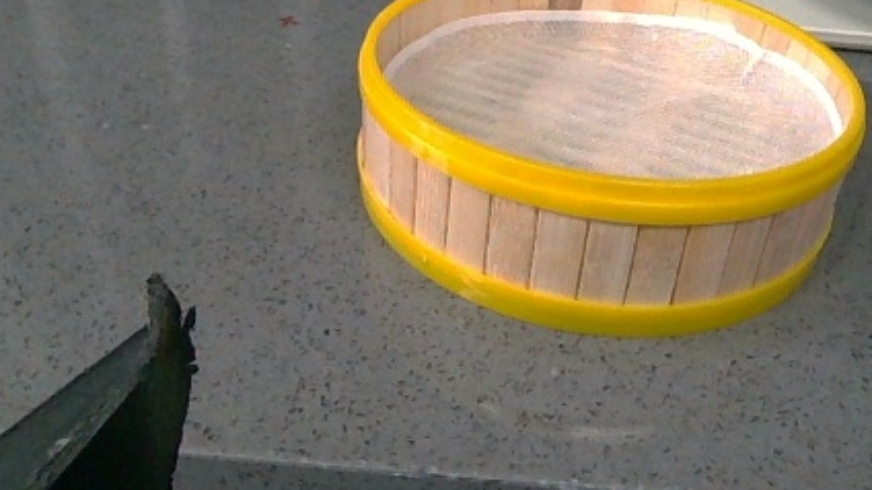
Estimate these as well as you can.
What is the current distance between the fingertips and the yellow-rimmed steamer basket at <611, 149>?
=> My estimate: 27.2 centimeters.
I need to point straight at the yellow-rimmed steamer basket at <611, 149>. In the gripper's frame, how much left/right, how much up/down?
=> Go 6.2 centimeters to the right and 10.4 centimeters down.
